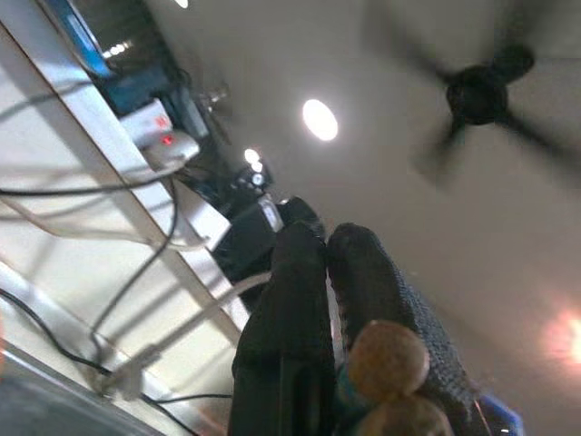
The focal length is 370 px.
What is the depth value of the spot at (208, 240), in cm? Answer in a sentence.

The depth of the spot at (208, 240) is 51.4 cm.

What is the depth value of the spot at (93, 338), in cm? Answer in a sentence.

The depth of the spot at (93, 338) is 47.1 cm.

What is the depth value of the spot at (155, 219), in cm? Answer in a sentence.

The depth of the spot at (155, 219) is 48.7 cm.

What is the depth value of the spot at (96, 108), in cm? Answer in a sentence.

The depth of the spot at (96, 108) is 39.0 cm.

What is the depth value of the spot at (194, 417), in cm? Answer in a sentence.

The depth of the spot at (194, 417) is 73.2 cm.

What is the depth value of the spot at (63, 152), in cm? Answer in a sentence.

The depth of the spot at (63, 152) is 41.0 cm.

